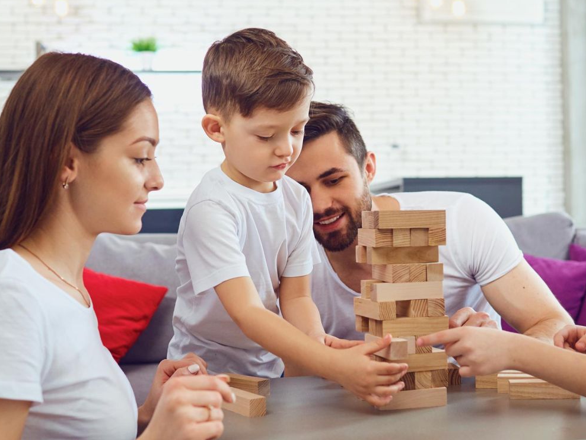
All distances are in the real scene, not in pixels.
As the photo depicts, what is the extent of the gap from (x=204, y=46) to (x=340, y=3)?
1.44m

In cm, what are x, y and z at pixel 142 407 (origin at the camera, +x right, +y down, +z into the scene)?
(-28, 35, 146)

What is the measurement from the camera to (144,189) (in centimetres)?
128

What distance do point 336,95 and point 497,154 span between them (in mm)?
1808

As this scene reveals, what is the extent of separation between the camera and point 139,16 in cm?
792

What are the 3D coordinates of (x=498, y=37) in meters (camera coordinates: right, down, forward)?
(2.13, -1.89, 8.14)

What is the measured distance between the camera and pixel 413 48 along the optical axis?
8.08 meters

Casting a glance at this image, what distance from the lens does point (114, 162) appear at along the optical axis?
4.07 ft

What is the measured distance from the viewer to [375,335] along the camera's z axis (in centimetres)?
128

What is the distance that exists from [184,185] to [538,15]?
405 centimetres

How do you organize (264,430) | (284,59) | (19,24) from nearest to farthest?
(264,430) → (284,59) → (19,24)

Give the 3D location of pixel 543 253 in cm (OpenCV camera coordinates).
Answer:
(110, 15, 341)

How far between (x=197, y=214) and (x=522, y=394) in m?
0.71

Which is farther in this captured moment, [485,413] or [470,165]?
[470,165]

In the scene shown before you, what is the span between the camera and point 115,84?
1251mm

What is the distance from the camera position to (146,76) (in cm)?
771

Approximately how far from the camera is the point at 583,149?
797cm

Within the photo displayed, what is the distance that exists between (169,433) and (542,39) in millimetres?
8020

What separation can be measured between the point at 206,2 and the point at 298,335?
7031mm

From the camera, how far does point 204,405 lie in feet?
3.36

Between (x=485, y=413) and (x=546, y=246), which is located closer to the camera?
(x=485, y=413)

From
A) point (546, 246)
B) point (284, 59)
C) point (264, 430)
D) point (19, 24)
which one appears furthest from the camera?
point (19, 24)

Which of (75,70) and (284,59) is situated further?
(284,59)
